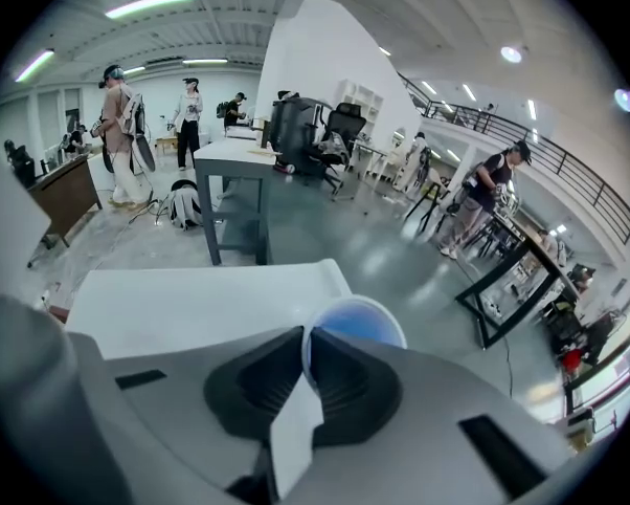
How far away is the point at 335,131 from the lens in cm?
183.6

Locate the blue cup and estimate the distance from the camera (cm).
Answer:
(356,322), 12.5 cm

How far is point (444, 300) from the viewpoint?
41.15 inches

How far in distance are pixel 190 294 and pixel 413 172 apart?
4316 mm

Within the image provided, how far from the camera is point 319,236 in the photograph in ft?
3.904

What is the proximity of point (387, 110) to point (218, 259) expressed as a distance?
454.2 centimetres

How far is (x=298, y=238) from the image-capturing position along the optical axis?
1100mm

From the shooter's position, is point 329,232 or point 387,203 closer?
point 329,232

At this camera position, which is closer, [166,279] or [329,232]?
[166,279]

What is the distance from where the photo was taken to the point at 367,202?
6.861ft

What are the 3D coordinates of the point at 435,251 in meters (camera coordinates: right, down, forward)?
(1.411, -0.001, 1.596)

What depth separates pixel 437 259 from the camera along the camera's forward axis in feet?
4.884

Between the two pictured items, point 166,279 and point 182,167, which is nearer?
point 166,279

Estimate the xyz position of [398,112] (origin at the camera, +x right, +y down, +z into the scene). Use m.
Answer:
(2.052, -3.376, 2.818)

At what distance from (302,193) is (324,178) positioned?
0.567 metres

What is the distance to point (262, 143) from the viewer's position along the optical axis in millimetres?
894

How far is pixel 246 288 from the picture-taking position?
0.188m

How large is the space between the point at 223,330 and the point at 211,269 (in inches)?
3.40
